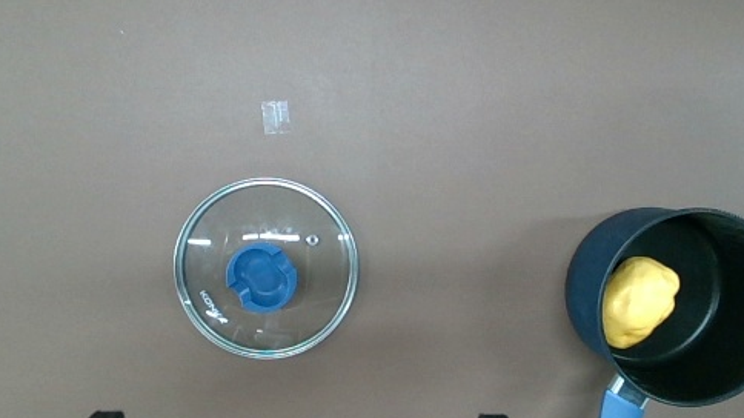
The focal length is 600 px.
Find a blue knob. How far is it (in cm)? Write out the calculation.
Location: (263, 277)
Edges: (241, 250), (284, 306)
Apparent size = sqrt((284 - 241)^2 + (306 - 250)^2) = 71 px
True size: about 6.1 cm
Depth = focal length * true size / apparent size = 600 * 6.1 / 71 = 51.5 cm
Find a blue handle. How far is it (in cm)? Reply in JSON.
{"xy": [621, 415], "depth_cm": 50.1}
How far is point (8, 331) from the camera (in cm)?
56.1
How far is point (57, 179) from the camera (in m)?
0.552
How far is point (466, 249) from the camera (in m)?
0.570
